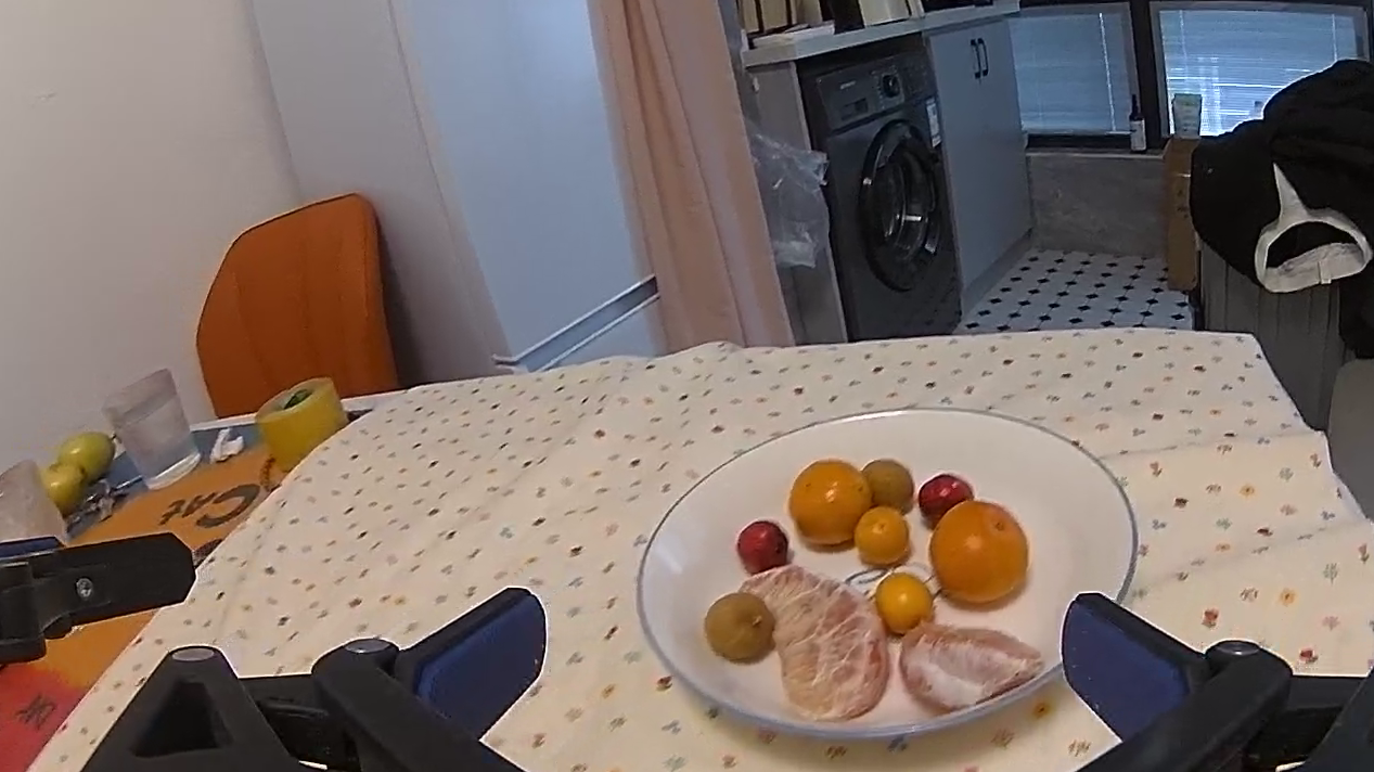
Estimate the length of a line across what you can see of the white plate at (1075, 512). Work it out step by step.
Actual size ≈ 20.2 cm
Edge pixels: (644, 623), (1135, 525)
Size in the image = √((1135 − 644)² + (623 − 525)²) = 501 px
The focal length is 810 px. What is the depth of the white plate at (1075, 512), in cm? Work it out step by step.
Distance from the camera = focal length × actual size / size in the image = 810 × 20.2 / 501 = 32.7 cm
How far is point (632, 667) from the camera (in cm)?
33.8
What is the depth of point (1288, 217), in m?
0.976
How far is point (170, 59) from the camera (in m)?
1.011
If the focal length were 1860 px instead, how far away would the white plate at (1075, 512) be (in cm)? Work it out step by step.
Distance from the camera = focal length × actual size / size in the image = 1860 × 20.2 / 501 = 75.0 cm
